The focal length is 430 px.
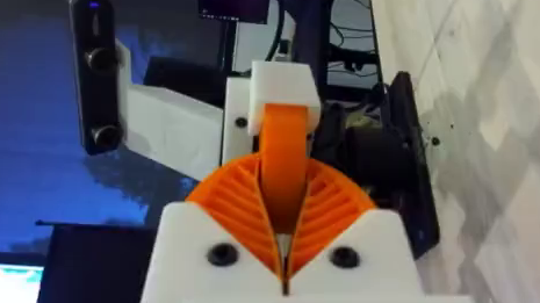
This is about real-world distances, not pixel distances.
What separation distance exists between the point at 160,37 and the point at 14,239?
135.6 centimetres

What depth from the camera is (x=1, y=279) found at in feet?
6.88

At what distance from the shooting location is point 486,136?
320 millimetres

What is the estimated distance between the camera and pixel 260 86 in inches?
8.88

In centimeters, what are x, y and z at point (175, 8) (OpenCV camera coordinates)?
(-59.2, -90.2, 265.7)

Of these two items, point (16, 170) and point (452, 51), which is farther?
point (16, 170)

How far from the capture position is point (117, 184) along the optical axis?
225.9 cm

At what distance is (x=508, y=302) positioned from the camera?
0.922ft

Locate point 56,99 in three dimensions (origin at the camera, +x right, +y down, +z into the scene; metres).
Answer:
(-1.167, -0.287, 2.323)

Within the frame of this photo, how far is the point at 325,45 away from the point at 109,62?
0.61 m

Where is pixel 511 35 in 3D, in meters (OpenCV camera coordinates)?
(0.171, -0.082, 0.297)

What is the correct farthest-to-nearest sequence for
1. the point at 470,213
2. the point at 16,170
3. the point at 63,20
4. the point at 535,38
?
the point at 63,20 > the point at 16,170 > the point at 470,213 > the point at 535,38

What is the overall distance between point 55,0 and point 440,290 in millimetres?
2732

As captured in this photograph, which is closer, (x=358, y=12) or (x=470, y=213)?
(x=470, y=213)

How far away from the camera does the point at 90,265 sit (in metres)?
1.72

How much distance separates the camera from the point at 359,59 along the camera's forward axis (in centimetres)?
103.0

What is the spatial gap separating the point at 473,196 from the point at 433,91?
12.2 cm

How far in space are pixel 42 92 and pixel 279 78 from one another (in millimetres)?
2446

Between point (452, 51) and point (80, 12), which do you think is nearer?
point (80, 12)

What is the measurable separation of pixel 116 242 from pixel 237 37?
131.7cm

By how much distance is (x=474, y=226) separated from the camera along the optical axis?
0.33 meters

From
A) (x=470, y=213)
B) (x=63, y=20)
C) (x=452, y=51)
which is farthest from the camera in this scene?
(x=63, y=20)

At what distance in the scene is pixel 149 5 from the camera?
2.65m
